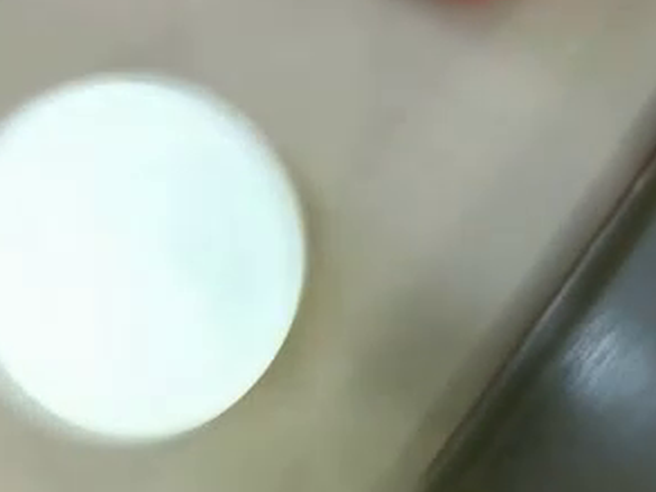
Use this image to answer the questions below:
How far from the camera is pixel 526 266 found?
28.7 centimetres

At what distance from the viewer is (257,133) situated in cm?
29.5

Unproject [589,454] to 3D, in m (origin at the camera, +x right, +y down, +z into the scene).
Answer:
(0.096, 0.077, 0.283)

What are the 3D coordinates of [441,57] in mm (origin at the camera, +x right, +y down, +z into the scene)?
(40, -69, 288)

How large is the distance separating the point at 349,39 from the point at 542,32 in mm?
70

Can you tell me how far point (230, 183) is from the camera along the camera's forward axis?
249mm

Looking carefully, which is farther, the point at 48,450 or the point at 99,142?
the point at 48,450

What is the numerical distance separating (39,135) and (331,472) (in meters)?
0.159

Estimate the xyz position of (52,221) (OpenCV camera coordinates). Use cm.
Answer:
(-9.0, -0.9, 25.7)

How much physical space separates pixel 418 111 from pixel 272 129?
53 mm

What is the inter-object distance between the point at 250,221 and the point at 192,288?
0.029 m

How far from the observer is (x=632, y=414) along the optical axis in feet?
0.923

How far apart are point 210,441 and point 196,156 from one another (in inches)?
4.46

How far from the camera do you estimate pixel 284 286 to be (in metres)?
0.245

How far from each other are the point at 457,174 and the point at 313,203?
5.3 centimetres

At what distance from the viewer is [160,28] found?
0.976 ft

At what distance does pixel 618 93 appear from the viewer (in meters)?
0.282

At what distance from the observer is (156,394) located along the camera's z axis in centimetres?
25.3

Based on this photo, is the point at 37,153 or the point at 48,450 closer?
the point at 37,153

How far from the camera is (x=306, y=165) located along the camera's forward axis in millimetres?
294
